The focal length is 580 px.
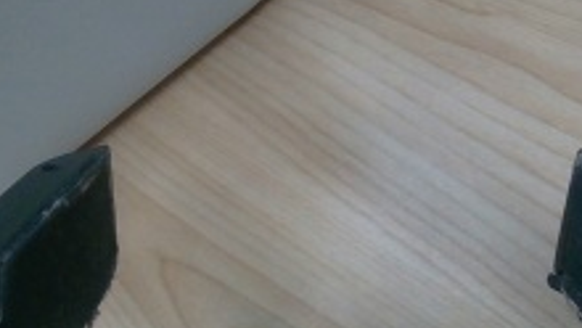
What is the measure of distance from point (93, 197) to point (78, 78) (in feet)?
0.296

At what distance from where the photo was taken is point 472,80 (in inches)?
6.84

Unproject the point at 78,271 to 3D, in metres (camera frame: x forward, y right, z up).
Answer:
(0.083, -0.031, -0.016)

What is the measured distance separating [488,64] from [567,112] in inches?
1.09

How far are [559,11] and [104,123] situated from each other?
150 millimetres

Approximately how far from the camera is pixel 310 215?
0.158 metres

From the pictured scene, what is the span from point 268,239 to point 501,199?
62mm

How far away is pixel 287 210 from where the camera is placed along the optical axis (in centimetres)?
16.0

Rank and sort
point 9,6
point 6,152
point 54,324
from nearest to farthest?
point 54,324, point 9,6, point 6,152

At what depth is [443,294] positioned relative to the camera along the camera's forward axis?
138mm

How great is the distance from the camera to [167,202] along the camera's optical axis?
0.557ft

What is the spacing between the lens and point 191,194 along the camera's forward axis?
17.0cm

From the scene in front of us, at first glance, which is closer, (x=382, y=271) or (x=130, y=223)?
(x=382, y=271)

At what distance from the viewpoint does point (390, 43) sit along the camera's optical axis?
189 millimetres

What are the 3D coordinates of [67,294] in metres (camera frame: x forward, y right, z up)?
(0.080, -0.031, -0.018)

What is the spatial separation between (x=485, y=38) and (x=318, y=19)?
0.057 meters

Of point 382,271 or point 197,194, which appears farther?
point 197,194

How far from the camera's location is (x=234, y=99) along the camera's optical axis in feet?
0.619

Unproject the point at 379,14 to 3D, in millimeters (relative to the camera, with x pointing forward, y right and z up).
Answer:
(198, 30, 52)

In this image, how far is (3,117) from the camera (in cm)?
15.6

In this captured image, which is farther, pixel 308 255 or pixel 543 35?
pixel 543 35

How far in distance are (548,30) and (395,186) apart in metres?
0.074

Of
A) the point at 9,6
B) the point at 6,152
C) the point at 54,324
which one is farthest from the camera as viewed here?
the point at 6,152
